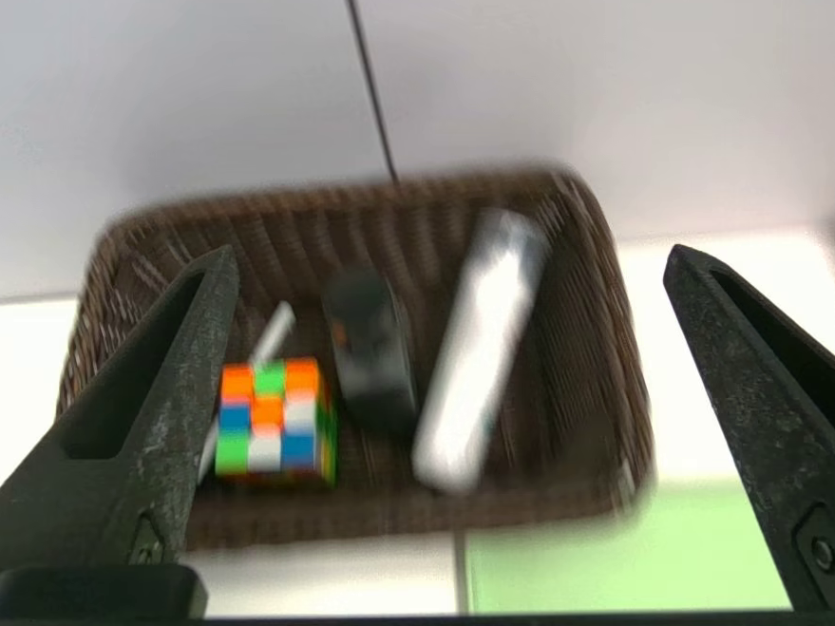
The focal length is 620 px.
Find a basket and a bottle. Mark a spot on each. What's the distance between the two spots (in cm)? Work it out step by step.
Basket: at (599, 323), depth ~ 31.1 cm
Bottle: at (369, 361), depth ~ 30.4 cm
Offset in the image plane ~ 11.8 cm
Depth offset = 31.1 - 30.4 = 0.7 cm
Straight-line distance = sqrt(offset in the image plane**2 + depth offset**2) = sqrt(11.8**2 + 0.7**2) = 11.8 cm
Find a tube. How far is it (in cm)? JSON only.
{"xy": [478, 350], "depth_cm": 38.5}
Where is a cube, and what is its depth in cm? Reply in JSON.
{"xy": [270, 407], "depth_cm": 34.4}
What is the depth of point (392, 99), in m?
0.323
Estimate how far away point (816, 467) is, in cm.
7.9
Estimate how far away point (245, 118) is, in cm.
33.2
